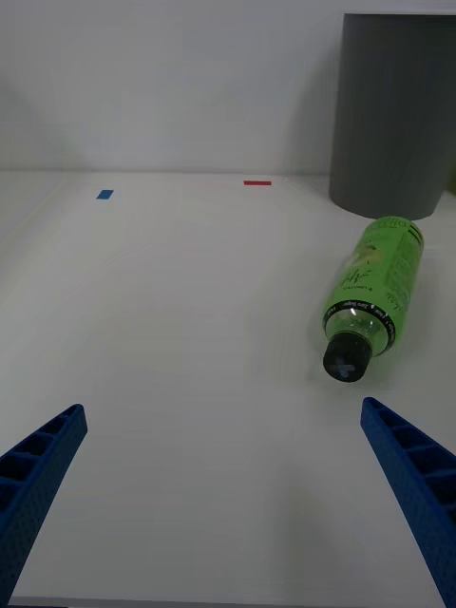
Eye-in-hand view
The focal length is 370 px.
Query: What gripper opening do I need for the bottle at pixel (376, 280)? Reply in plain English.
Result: About 2 inches.
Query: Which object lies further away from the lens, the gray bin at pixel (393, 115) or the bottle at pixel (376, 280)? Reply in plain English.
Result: It's the gray bin.
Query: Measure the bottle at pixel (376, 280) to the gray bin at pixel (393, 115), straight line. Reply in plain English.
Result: Roughly 10 inches.
